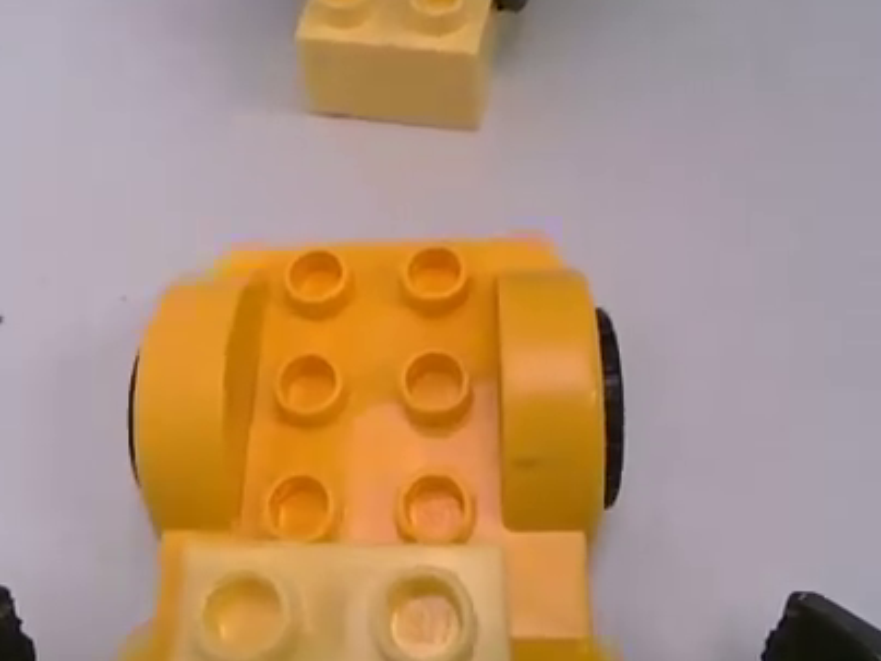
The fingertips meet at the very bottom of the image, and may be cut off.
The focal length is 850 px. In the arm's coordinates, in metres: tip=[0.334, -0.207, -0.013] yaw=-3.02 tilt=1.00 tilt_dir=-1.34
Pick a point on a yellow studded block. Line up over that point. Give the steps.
Yellow studded block: at (397, 20)
Spot straight below the gripper: (393, 638)
Error right in the image ≈ 0.001 m
Error up in the image ≈ 0.101 m
Image right, in the arm's axes = (cos(yaw), sin(yaw)) = (cos(-3.02), sin(-3.02)) = (-0.993, -0.121)
Image up, in the arm's axes = (-sin(yaw), cos(yaw)) = (0.121, -0.993)
Move = error right × image right + error up × image up = 0.001 × (-0.993, -0.121) + 0.101 × (0.121, -0.993) = (0.011, -0.100) m
Target = tip + move = (0.334, -0.207) + (0.011, -0.100) = (0.345, -0.307) m
Distance to move = √(0.011² + (-0.100)²) = 0.101 m
Lined up already (within 0.02 m)? 0.101 ≥ 0.02, so no
